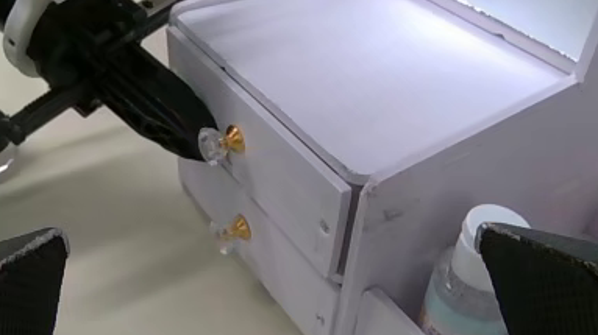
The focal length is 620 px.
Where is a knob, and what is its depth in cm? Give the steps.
Location: (214, 145)
Endpoints: (200, 147), (244, 142)
Apparent size = √((244 − 200)² + (147 − 142)²) = 44 px
Actual size ≈ 2.1 cm
Depth = focal length × actual size ÷ apparent size = 620 × 2.1 ÷ 44 = 29.6 cm
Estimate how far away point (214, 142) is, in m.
0.29
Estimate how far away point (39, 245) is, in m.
0.09
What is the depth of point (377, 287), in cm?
25.8
